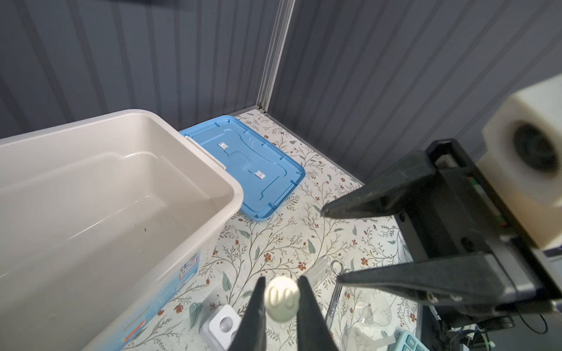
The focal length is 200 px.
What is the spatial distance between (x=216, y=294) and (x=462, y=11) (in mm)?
746

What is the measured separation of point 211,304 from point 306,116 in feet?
2.12

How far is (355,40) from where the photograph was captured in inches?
22.60

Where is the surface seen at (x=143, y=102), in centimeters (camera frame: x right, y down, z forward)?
(-32.7, -16.2, 46.7)

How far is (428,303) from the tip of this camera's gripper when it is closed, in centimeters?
11.2

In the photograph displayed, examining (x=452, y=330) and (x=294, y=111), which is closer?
(x=452, y=330)

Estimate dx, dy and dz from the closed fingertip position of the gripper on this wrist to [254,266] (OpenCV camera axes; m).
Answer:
(-0.050, 0.115, 0.289)

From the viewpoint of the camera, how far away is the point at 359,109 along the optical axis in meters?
0.65

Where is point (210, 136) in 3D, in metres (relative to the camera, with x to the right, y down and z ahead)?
(-0.209, -0.108, 0.582)

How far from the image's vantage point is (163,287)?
0.755ft

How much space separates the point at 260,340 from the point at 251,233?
378 millimetres

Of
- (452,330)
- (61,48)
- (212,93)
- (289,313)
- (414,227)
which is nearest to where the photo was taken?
(289,313)

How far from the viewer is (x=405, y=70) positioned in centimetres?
53.8

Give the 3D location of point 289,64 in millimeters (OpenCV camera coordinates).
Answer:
(32, -381, 722)

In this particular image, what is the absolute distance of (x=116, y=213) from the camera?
14.20 inches

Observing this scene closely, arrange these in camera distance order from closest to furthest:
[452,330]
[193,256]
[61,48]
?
[193,256]
[61,48]
[452,330]

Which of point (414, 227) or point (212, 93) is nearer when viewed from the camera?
point (414, 227)

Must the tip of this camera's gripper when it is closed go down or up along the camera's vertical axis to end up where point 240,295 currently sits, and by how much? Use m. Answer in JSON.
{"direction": "down", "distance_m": 0.145}

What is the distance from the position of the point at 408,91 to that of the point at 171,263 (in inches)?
25.97

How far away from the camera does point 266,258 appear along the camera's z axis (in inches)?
15.76

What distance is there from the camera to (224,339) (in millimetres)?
260

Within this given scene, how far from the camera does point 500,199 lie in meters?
0.12

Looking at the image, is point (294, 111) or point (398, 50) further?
point (294, 111)

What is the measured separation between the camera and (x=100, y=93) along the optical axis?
1.284 feet

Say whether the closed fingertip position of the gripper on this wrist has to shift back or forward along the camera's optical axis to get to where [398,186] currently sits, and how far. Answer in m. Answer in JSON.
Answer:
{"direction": "forward", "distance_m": 0.037}

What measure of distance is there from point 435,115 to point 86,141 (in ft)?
2.47

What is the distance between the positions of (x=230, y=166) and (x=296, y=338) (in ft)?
1.61
